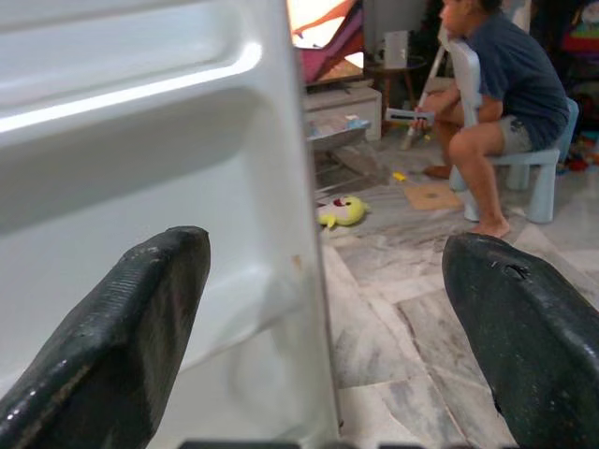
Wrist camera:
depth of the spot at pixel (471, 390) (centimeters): 90.0
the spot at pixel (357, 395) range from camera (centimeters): 91.2
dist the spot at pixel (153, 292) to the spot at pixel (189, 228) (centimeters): 3.1
